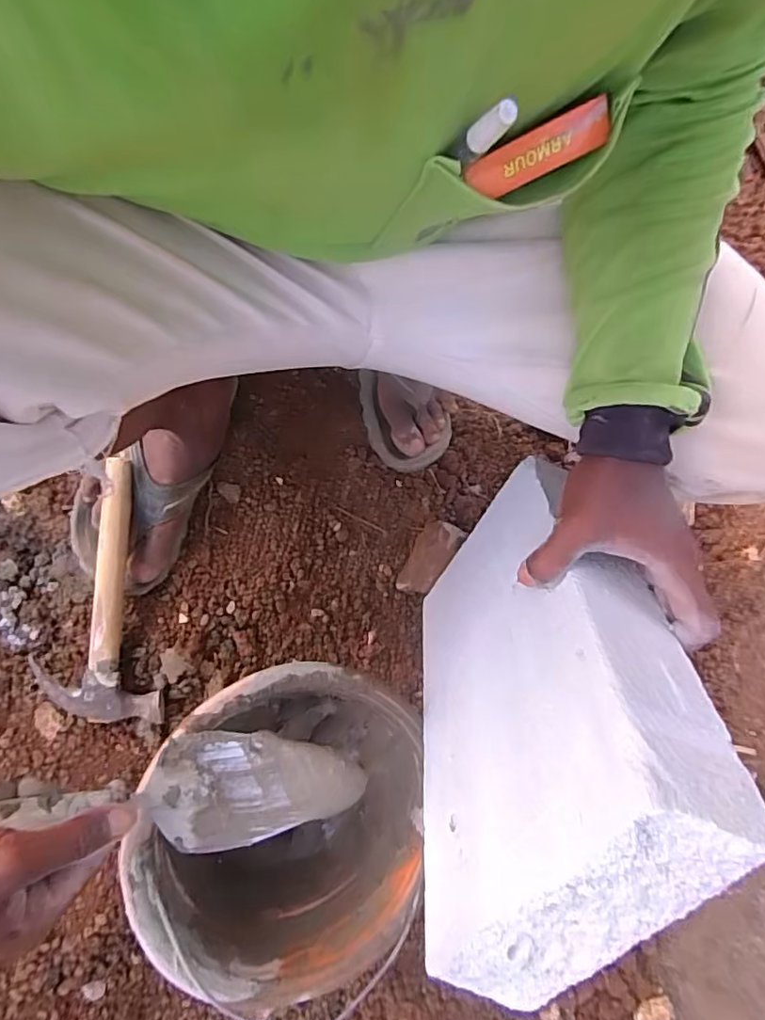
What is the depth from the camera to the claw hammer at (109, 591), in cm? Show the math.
Edges: (110, 458), (147, 724)
True size parallel to the image plane ≈ 25.9 cm
Apparent size = √((147 - 110)² + (724 - 458)²) = 269 px
Focal length ≈ 570 px
Depth = focal length · true size / apparent size = 570 · 25.9 / 269 = 54.9 cm
